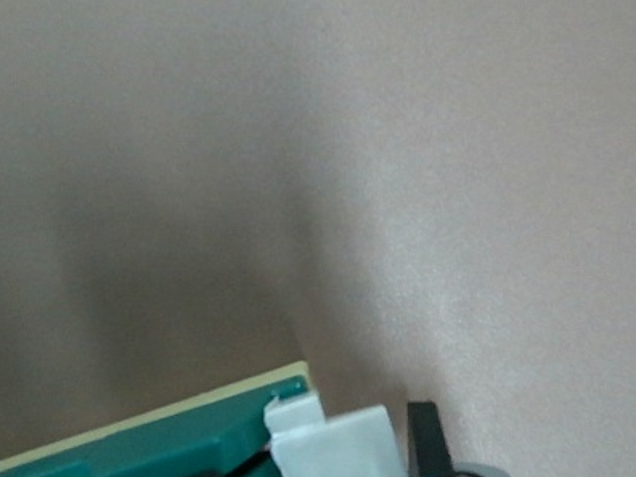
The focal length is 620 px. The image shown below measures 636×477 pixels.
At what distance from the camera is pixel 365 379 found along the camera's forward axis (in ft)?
0.58

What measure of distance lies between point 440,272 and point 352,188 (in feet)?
0.12

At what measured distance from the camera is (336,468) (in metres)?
0.14

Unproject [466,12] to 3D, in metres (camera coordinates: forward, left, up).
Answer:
(0.181, -0.044, 0.068)

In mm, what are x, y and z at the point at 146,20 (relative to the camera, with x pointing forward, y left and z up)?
(180, 49, 63)

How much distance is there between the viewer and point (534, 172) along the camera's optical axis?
18.0 centimetres

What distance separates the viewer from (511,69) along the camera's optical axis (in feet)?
0.59

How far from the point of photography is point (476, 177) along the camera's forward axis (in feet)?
0.59

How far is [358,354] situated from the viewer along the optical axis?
17.8cm

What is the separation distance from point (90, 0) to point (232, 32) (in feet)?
0.14

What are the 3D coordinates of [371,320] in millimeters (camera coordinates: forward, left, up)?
(178, -16, -23)

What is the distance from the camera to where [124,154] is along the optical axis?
179 mm

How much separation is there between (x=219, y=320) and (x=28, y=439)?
0.06m

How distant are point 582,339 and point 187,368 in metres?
0.11

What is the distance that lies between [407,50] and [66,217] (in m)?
0.11

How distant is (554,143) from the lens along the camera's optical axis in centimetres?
18.0

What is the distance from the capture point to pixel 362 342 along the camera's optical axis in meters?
0.18

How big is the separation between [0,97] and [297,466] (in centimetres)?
13.0
